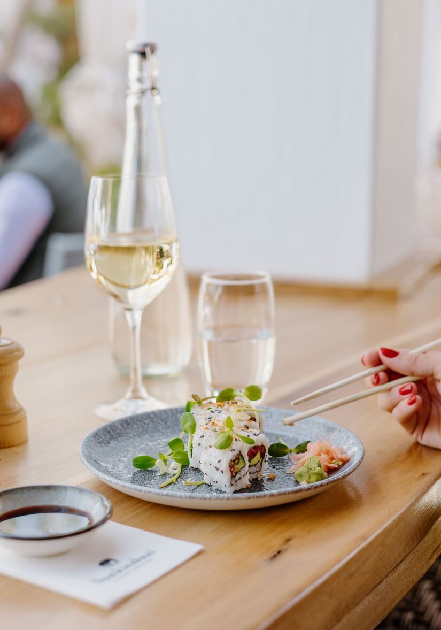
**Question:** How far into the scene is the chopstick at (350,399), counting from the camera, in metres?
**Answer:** Approx. 1.001 metres.

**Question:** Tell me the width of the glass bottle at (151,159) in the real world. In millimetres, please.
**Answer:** Approx. 75 millimetres.

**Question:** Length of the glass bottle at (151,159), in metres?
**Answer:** Approx. 0.331 metres.

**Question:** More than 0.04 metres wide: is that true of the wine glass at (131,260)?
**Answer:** Yes.

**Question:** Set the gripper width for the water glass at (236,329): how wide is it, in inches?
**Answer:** Approx. 2.7 inches.

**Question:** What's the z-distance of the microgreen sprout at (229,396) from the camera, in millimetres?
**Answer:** Approx. 992 millimetres.

